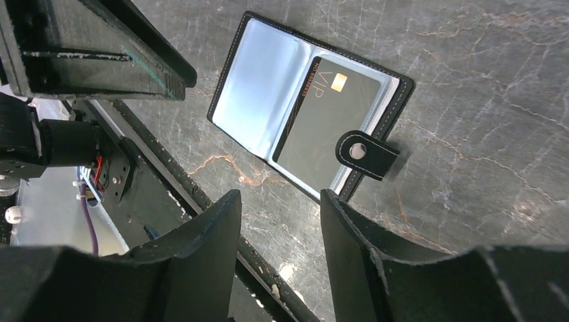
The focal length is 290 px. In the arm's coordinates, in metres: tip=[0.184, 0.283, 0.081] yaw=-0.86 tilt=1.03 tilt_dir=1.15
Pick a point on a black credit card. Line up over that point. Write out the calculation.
Black credit card: at (338, 92)
Where the gripper would land: (339, 186)
Gap right in the image: about 0.005 m
Gap up in the image: about 0.064 m
Image right, in the arm's axes = (cos(yaw), sin(yaw)) = (cos(-0.86), sin(-0.86)) = (0.652, -0.758)
Image up, in the arm's axes = (-sin(yaw), cos(yaw)) = (0.758, 0.652)
Move = gap right * image right + gap up * image up = 0.005 * (0.652, -0.758) + 0.064 * (0.758, 0.652) = (0.052, 0.038) m
Goal = tip + move = (0.184, 0.283) + (0.052, 0.038) = (0.236, 0.321) m
Distance to move = sqrt(0.052^2 + 0.038^2) = 0.064 m
Lined up to begin with (within 0.02 m)? 0.064 >= 0.02, so no
